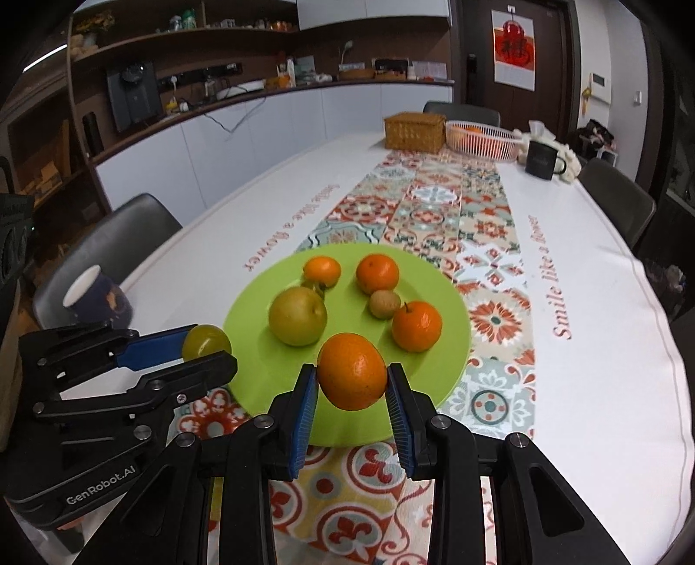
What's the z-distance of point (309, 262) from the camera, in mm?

263 millimeters.

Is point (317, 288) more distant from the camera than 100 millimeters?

Yes.

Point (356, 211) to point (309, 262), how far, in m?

0.180 meters.

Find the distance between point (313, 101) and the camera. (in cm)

140.4 centimeters.

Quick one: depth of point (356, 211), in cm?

40.4 centimeters.

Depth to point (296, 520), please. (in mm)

129 millimeters.

